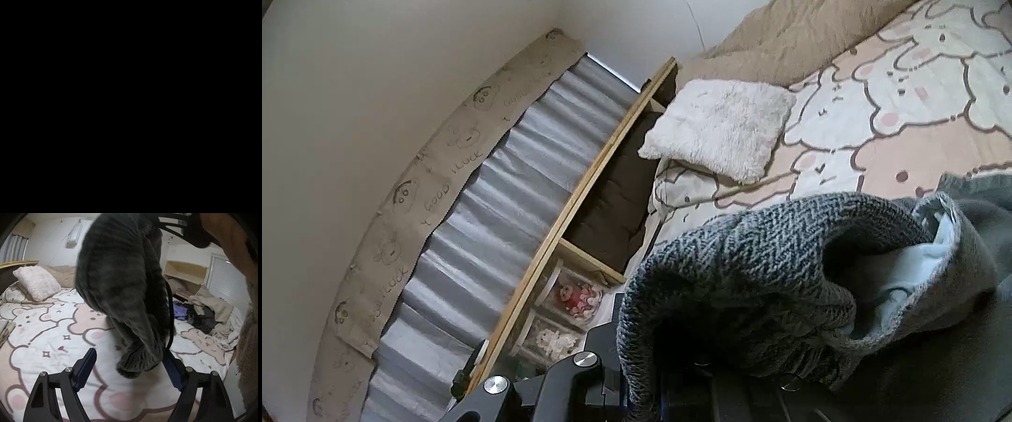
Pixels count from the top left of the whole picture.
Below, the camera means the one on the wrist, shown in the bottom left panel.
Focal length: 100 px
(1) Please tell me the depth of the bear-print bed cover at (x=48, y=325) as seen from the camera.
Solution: 29.9 cm
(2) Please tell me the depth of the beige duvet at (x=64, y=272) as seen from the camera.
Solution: 79.1 cm
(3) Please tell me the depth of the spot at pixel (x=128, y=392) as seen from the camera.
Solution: 17.3 cm
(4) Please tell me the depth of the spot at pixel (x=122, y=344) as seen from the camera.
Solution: 31.2 cm
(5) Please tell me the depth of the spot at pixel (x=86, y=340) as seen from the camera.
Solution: 29.2 cm
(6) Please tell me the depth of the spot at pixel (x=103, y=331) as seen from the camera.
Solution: 35.6 cm
